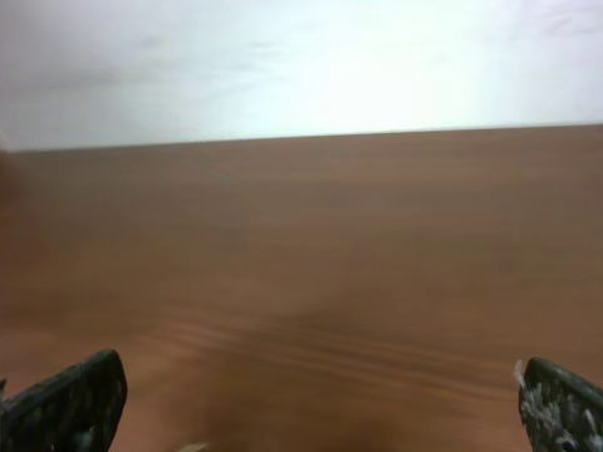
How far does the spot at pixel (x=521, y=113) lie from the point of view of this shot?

521 millimetres

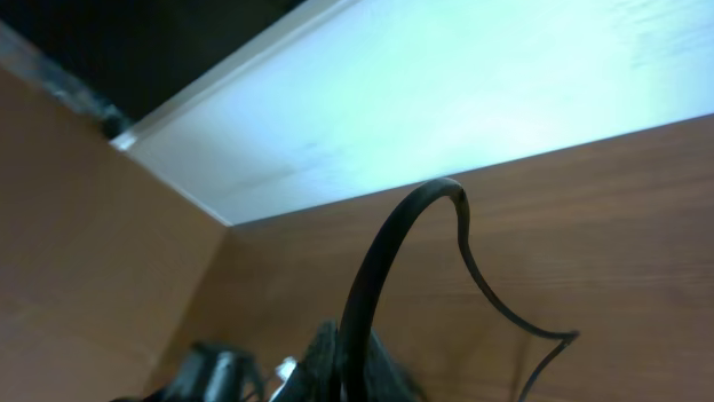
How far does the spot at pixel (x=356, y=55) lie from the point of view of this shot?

577 millimetres

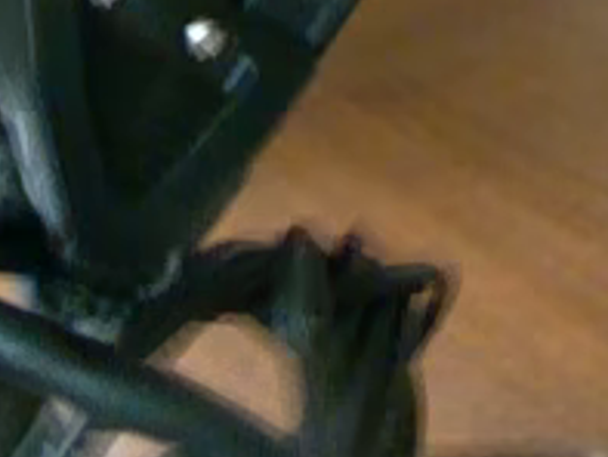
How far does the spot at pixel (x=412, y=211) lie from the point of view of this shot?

690 millimetres

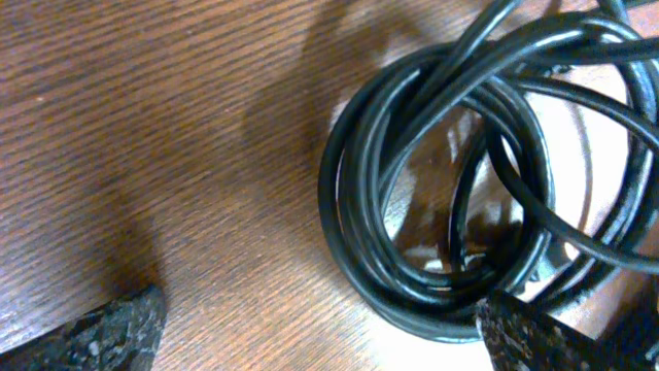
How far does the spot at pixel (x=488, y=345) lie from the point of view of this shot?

93 millimetres

